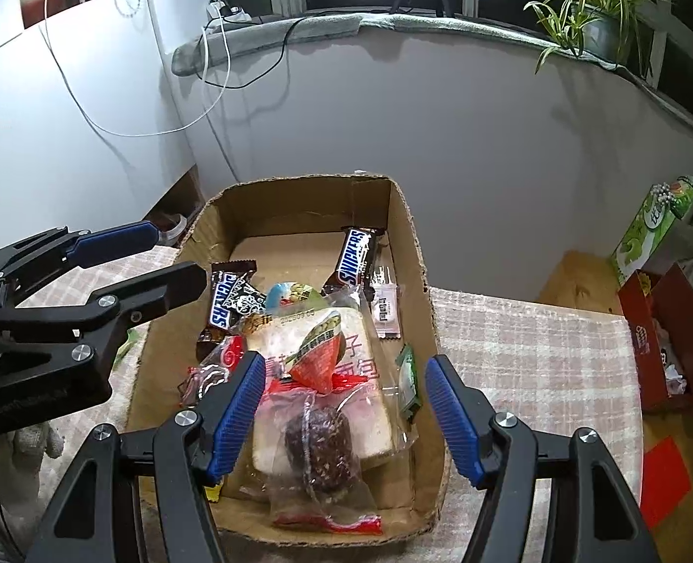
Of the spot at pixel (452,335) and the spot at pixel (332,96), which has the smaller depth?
The closer one is the spot at pixel (452,335).

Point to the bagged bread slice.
(373,413)

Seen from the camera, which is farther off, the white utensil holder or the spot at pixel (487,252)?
I can't find the white utensil holder in this picture.

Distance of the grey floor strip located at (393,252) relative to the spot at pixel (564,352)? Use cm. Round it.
There isn't a grey floor strip in this view.

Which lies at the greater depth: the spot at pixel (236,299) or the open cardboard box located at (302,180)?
My answer is the open cardboard box located at (302,180).

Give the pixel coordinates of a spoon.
This photo doesn't show any spoon.

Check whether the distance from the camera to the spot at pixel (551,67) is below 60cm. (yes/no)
yes

